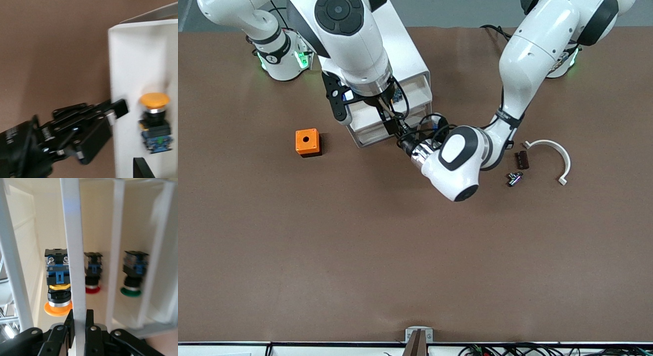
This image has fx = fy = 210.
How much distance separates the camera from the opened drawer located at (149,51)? roughly 27.8 cm
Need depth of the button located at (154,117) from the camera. roughly 28.9 cm
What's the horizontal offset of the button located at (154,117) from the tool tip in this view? right by 10.8 cm
